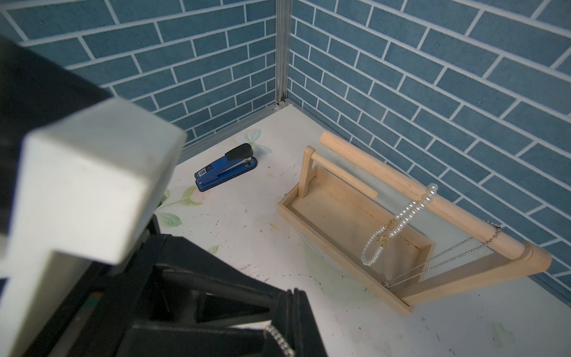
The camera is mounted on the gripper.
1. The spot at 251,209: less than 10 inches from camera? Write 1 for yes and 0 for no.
0
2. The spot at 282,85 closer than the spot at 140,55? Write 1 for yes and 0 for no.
0
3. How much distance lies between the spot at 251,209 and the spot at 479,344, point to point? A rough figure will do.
Roughly 19 inches
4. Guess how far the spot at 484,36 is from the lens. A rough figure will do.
Roughly 13 inches
